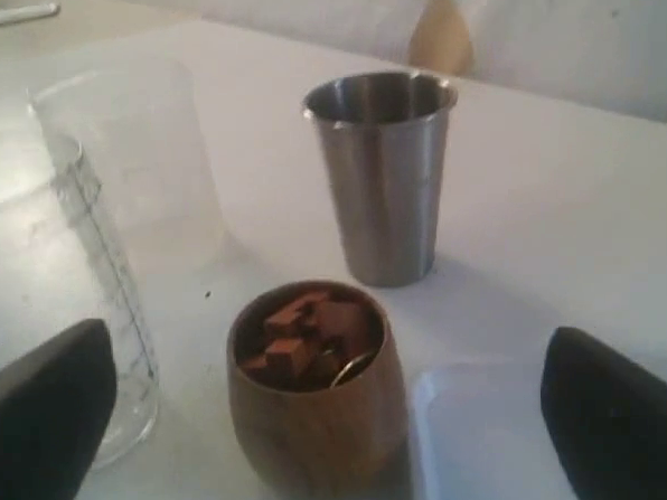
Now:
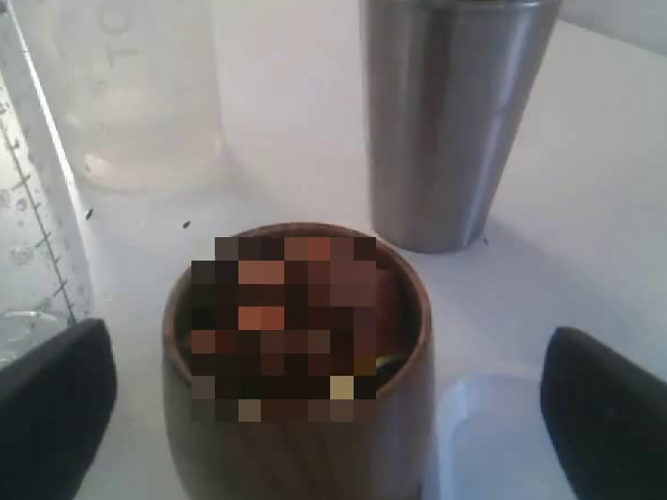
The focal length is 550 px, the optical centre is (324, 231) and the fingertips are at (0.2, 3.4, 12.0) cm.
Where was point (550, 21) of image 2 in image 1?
[445, 124]
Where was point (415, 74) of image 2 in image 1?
[361, 172]
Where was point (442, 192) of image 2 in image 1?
[396, 243]
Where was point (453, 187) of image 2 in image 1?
[403, 238]
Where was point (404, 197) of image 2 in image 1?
[369, 250]
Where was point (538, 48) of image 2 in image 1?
[442, 140]
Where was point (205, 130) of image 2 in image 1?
[210, 220]
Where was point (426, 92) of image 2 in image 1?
[371, 181]
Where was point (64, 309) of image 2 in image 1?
[146, 365]
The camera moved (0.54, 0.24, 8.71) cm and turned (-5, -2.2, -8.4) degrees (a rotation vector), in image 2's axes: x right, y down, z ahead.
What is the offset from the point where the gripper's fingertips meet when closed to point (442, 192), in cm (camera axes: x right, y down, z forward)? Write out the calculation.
Match in image 1: (396, 243)
Lens distortion: small
With the camera's turn undone = (396, 243) rotated by (5, 2.2, 8.4) degrees = (419, 207)
Disparity in x = 419 − 442 = -23 px
Pixels from centre = 419 − 324 = 95 px
Depth = (focal length × move right − pixels from centre × move ahead) / disparity = (550 × 0.54 − 95 × 8.71) / (-23) = (297 − 827.45) / (-23) = -530.45 / (-23) = 23.1 cm
Right of the camera = (x − centre x) × depth / focal length = (442 − 324) × 23.1 / 550 = 5.0 cm
Down from the camera = (y − centre y) × depth / focal length = (192 − 231) × 23.1 / 550 = -1.6 cm
From the fingertips = (right, down, depth) − fingertips = (5.0, -1.6, 23.1) − (0.2, 3.4, 12.0) = (4.8, -5.0, 11.1) cm
Would closing now pinch that exact spot? no
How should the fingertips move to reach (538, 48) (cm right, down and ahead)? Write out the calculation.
Match in image 1: (442, 140)
Lens distortion: small
With the camera's turn undone = (442, 140) rotated by (5, 2.2, 8.4) degrees = (482, 109)
Disparity in y = 109 − 48 = 61 px
Pixels from centre = 109 − 231 = -122 px
Depth = (focal length × move down − pixels from centre × move ahead) / disparity = (550 × 0.24 − (-122) × 8.71) / 61 = (132 − (-1062.62)) / 61 = 1194.62 / 61 = 19.6 cm
Right of the camera = (x − centre x) × depth / focal length = (538 − 324) × 19.6 / 550 = 7.6 cm
Down from the camera = (y − centre y) × depth / focal length = (48 − 231) × 19.6 / 550 = -6.5 cm
From the fingertips = (right, down, depth) − fingertips = (7.6, -6.5, 19.6) − (0.2, 3.4, 12.0) = (7.4, -9.9, 7.6) cm
Would closing now pinch that exact spot? no
